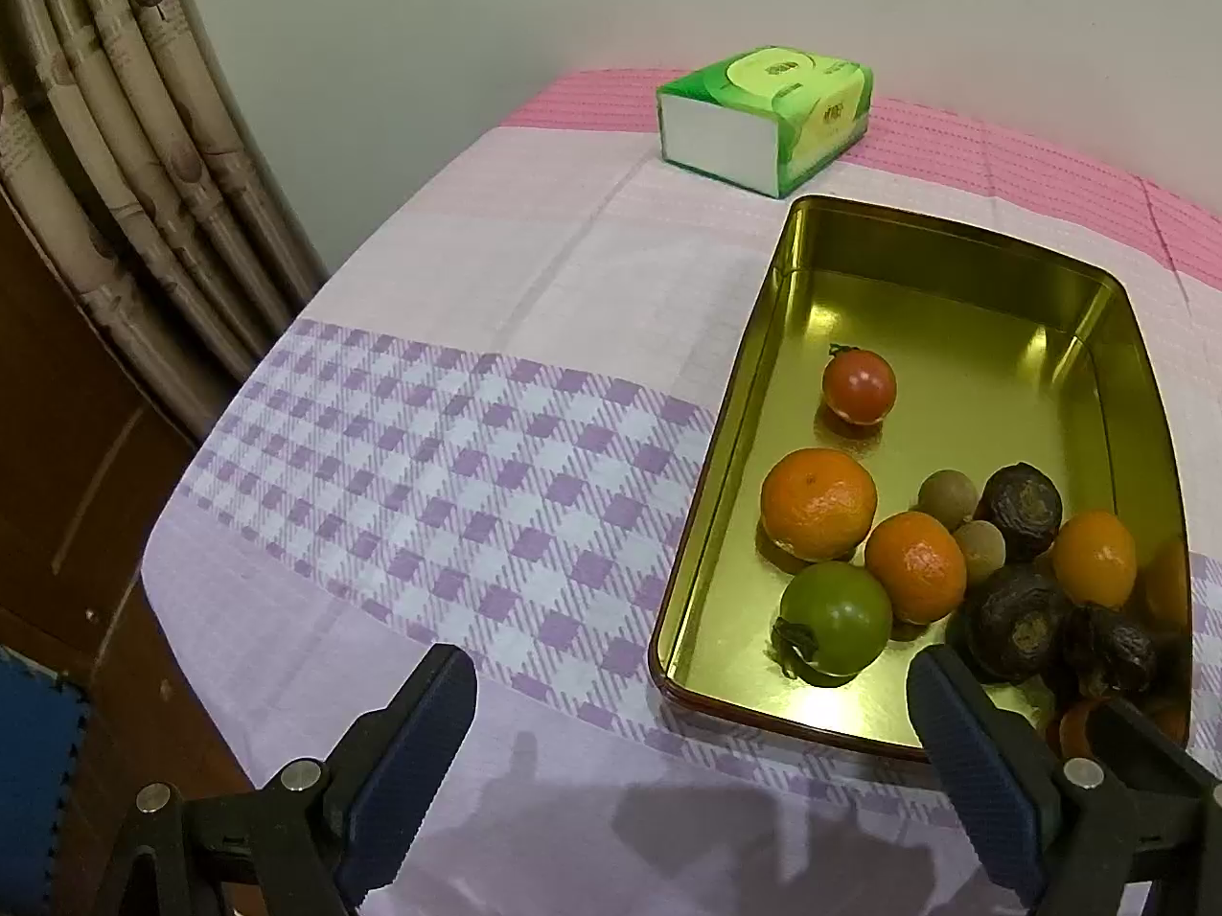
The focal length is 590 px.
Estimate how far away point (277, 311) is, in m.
0.87
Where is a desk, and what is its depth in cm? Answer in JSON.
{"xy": [467, 296], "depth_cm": 30.3}
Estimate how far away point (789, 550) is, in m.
0.20
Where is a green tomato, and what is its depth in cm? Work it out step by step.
Position in the image: (837, 624)
Edges: (817, 672), (853, 565)
Apparent span = √((853 - 817)² + (672 - 565)²) = 113 px
Actual span ≈ 3.5 cm
Depth = focal length · actual span / apparent span = 590 · 3.5 / 113 = 18.3 cm
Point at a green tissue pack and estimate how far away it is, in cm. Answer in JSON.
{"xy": [766, 120], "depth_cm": 29.4}
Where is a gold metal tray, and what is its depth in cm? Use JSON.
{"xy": [946, 296], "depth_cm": 27.8}
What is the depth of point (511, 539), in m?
0.22
